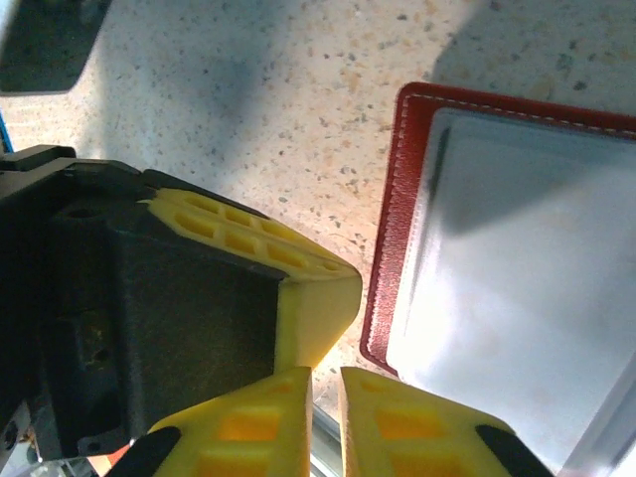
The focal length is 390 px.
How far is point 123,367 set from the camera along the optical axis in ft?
0.275

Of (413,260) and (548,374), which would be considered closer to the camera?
(548,374)

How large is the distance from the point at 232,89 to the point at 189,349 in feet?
0.381

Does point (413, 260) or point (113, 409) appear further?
point (413, 260)

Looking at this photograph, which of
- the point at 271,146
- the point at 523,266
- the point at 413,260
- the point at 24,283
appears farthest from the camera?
the point at 271,146

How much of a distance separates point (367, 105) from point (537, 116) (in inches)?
1.98

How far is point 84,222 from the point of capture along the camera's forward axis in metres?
0.076

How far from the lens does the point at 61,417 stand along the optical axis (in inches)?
3.44

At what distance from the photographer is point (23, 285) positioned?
7.2cm

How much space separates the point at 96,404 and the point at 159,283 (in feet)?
0.127

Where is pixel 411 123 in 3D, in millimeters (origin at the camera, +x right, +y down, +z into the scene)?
(26, -33, 107)

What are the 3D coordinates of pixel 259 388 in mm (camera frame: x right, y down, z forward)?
(-12, 29, 78)

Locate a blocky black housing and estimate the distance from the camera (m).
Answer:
(129, 318), 0.078 m

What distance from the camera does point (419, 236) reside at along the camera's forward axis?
118 mm

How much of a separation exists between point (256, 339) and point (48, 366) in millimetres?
45

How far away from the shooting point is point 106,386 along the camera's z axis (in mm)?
88

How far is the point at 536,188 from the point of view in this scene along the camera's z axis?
0.090m

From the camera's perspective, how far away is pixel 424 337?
0.129 meters
